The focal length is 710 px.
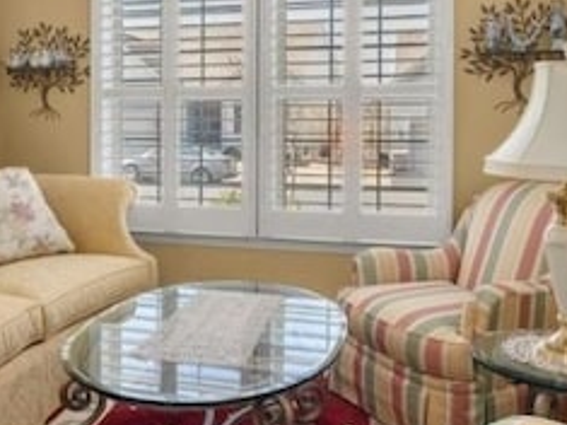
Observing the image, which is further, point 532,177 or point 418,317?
point 418,317

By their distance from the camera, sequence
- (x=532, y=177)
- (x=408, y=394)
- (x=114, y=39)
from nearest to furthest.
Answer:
(x=532, y=177) → (x=408, y=394) → (x=114, y=39)

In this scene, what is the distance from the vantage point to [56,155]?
406 centimetres

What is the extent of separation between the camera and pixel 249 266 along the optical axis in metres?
3.93

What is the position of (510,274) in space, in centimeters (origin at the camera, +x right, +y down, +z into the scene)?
(89, 23, 303)

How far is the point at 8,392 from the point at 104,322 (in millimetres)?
416

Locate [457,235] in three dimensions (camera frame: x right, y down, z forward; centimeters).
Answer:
(80, 9, 350)

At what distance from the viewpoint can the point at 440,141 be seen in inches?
144

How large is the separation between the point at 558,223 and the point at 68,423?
1.95 m

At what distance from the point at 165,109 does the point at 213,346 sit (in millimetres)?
1982

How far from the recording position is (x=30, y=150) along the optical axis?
4.10m

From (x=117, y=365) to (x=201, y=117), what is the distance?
6.63 feet

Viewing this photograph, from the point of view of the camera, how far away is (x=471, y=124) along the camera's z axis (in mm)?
3636

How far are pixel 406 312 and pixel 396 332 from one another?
111 millimetres

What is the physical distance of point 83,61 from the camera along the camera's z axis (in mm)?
3943

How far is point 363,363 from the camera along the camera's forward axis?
299 centimetres

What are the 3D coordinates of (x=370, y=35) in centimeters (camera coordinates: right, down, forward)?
(44, -93, 364)

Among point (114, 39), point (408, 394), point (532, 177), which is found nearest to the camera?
point (532, 177)

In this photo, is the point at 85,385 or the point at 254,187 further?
the point at 254,187

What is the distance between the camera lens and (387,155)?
3718 mm

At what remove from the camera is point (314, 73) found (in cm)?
371

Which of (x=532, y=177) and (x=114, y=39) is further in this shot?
(x=114, y=39)

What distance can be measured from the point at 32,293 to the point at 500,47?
8.06 ft
